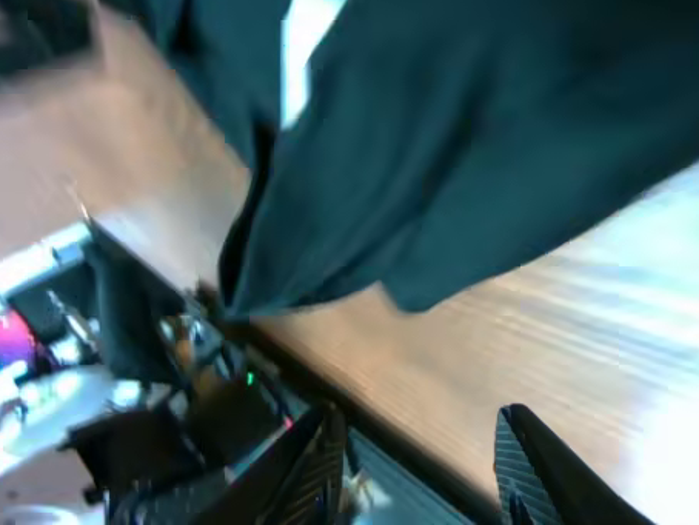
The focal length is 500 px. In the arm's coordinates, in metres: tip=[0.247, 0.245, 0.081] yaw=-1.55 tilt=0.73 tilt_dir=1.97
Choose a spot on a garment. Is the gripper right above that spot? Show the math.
Garment: at (522, 91)
Spot straight below the gripper: (615, 217)
Offset right in the picture ≈ -0.036 m
Offset up in the picture ≈ 0.029 m
Picture right, in the arm's axes = (cos(yaw), sin(yaw)) = (cos(-1.55), sin(-1.55)) = (0.021, -1.000)
Picture up, in the arm's axes = (-sin(yaw), cos(yaw)) = (1.000, 0.021)
Move = offset right · picture right + offset up · picture up = -0.036 · (0.021, -1.000) + 0.029 · (1.000, 0.021) = (0.028, 0.037) m
Target = tip + move = (0.247, 0.245) + (0.028, 0.037) = (0.275, 0.282) m
Distance to move = √(0.028² + 0.037²) = 0.046 m
Lined up (within 0.02 m)? 0.046 ≥ 0.02, so no
